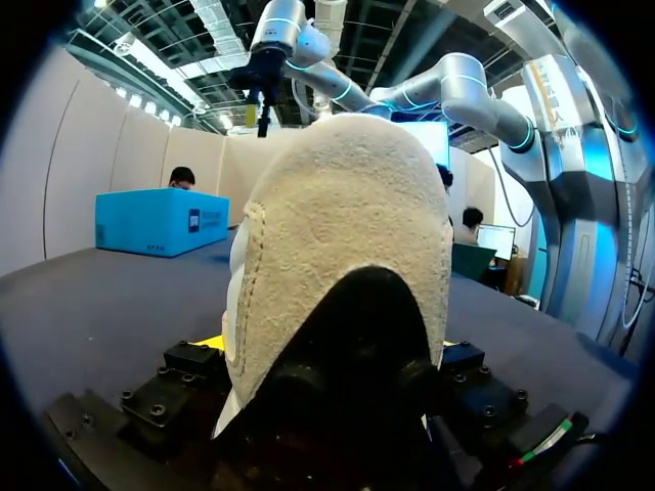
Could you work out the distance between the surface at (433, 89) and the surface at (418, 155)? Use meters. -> 0.57 meters
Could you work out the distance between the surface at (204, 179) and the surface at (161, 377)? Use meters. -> 2.84 meters
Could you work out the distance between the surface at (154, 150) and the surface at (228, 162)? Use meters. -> 1.03 meters
